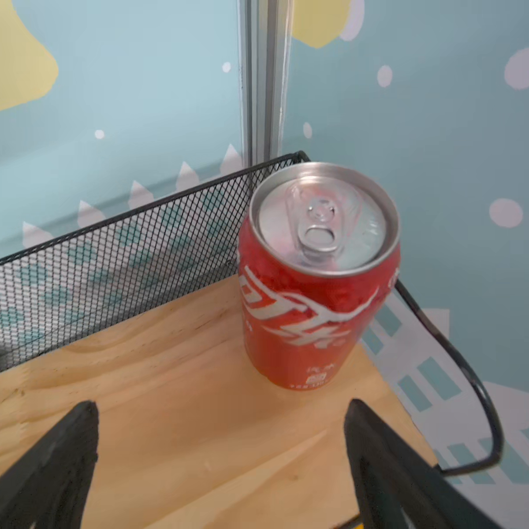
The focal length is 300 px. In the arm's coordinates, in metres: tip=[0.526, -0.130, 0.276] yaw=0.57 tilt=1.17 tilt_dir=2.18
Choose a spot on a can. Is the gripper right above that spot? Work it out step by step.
Can: pixel (317, 252)
Where the gripper would land: (234, 464)
Offset right in the picture ~ 0.039 m
Offset up in the picture ~ 0.045 m
Picture right, in the arm's axes = (cos(yaw), sin(yaw)) = (cos(0.57), sin(0.57)) = (0.842, 0.540)
Picture up, in the arm's axes = (-sin(yaw), cos(yaw)) = (-0.540, 0.842)
Move = offset right * picture right + offset up * picture up = 0.039 * (0.842, 0.540) + 0.045 * (-0.540, 0.842) = (0.009, 0.059) m
New position = tip + move = (0.526, -0.130) + (0.009, 0.059) = (0.535, -0.071) m
Length of the move = sqrt(0.009**2 + 0.059**2) = 0.060 m
Lined up (within 0.02 m)? 0.060 >= 0.02, so no
